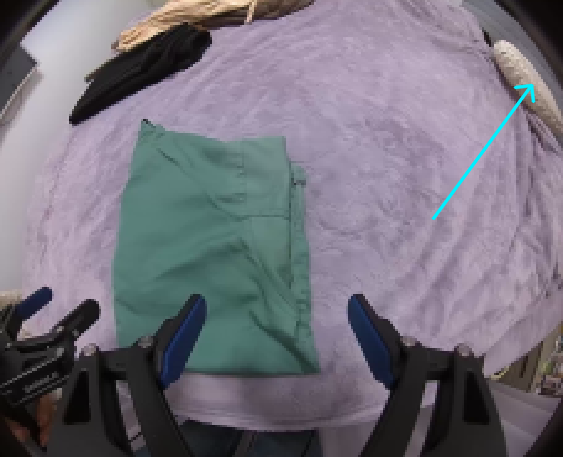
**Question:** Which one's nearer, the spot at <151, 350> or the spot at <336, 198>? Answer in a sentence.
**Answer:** The spot at <151, 350> and the spot at <336, 198> differ in depth, and the closer of them is the spot at <151, 350>.

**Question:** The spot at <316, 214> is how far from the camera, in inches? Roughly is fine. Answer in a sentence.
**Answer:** The distance between the camera and the spot at <316, 214> comes out to 11 inches.

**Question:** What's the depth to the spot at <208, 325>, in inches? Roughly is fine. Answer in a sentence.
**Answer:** The distance from the camera to the spot at <208, 325> is 9 inches.

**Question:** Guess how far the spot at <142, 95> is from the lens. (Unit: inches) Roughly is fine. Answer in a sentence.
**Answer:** The estimated depth of the spot at <142, 95> from the camera is 14 inches.

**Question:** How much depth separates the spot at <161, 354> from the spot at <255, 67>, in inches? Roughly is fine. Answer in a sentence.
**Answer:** Taking the spot at <161, 354> as the reference, the spot at <255, 67> is farther away by 11 inches.

